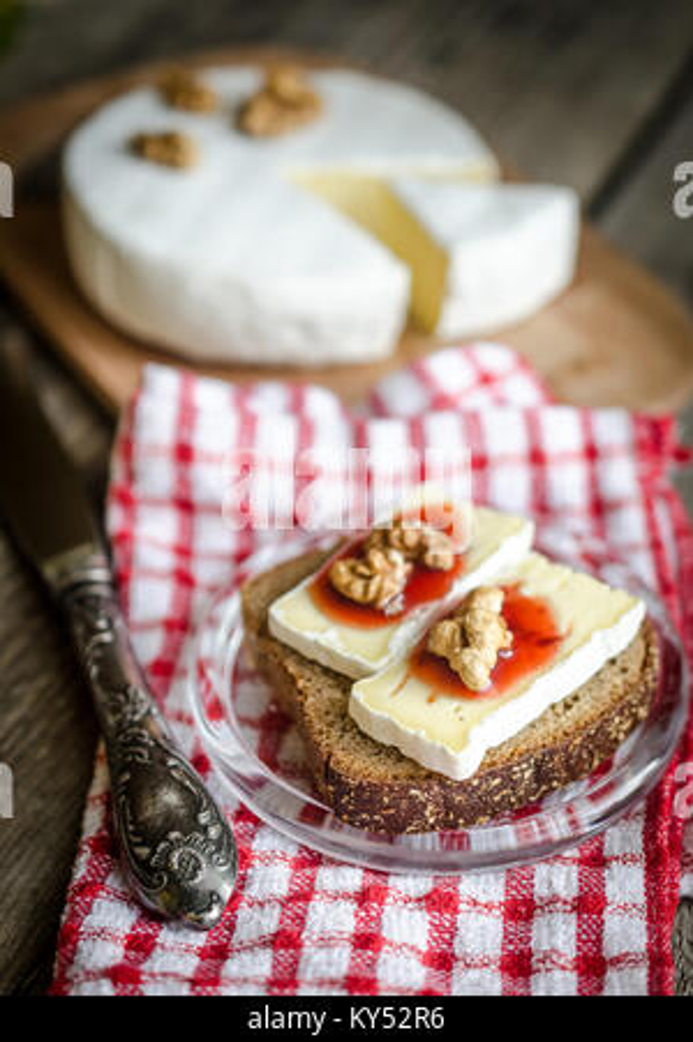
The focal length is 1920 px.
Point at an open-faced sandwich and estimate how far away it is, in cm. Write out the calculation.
Location: (446, 668)
Opposite edges: (252, 655), (654, 687)
Span in pixels = sqrt((654 - 252)^2 + (687 - 655)^2) = 403 px
Physical span: about 11.8 cm
Distance from the camera = focal length * physical span / span in pixels = 1920 * 11.8 / 403 = 56.2 cm
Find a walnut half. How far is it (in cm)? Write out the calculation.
Location: (472, 636)
Opposite edges: (463, 682), (488, 588)
Span in pixels = sqrt((488 - 463)^2 + (682 - 588)^2) = 97 px
Physical span: about 2.8 cm
Distance from the camera = focal length * physical span / span in pixels = 1920 * 2.8 / 97 = 55.4 cm
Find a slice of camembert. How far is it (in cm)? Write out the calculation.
Location: (518, 675)
Opposite edges: (377, 740), (624, 592)
Span in pixels = sqrt((624 - 377)^2 + (740 - 592)^2) = 288 px
Physical span: about 8.3 cm
Distance from the camera = focal length * physical span / span in pixels = 1920 * 8.3 / 288 = 55.3 cm
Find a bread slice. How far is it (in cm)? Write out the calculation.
Location: (410, 784)
Opposite edges: (280, 701), (613, 752)
Span in pixels = sqrt((613 - 280)^2 + (752 - 701)^2) = 337 px
Physical span: about 9.7 cm
Distance from the camera = focal length * physical span / span in pixels = 1920 * 9.7 / 337 = 55.3 cm
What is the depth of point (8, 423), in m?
0.680
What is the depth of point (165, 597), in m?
0.634
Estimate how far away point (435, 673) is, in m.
0.548
